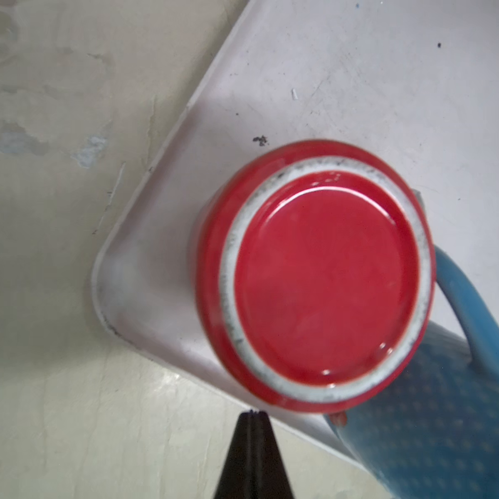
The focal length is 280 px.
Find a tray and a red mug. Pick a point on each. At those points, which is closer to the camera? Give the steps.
Tray: at (487, 94), depth ≈ 19.8 cm
Red mug: at (312, 260), depth ≈ 8.5 cm
Compare the depths: 8.5 < 19.8
Closer: red mug
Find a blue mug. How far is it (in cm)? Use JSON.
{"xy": [465, 432], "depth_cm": 9.2}
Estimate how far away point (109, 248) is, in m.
0.142
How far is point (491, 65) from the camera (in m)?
0.198
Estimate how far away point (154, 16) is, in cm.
15.5
